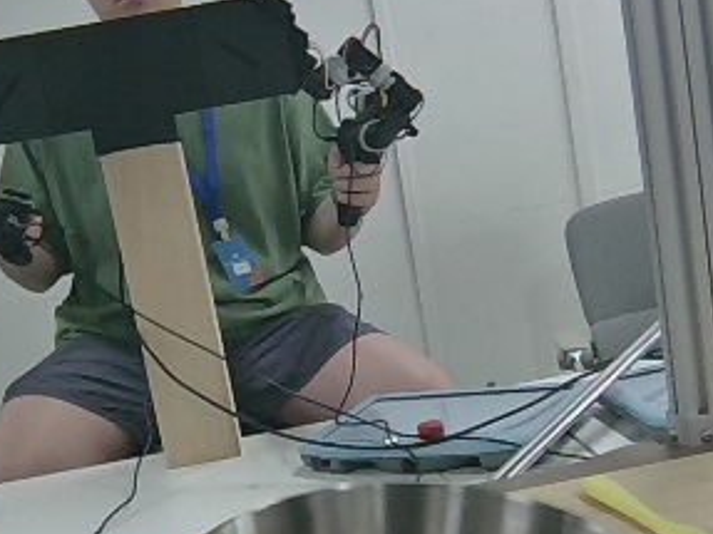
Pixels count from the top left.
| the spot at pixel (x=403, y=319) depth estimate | 2.76 m. |
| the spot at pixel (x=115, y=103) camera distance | 1.36 m. |
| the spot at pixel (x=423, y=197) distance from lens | 2.74 m. |
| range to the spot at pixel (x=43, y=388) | 1.65 m. |
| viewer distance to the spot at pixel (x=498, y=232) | 2.77 m. |
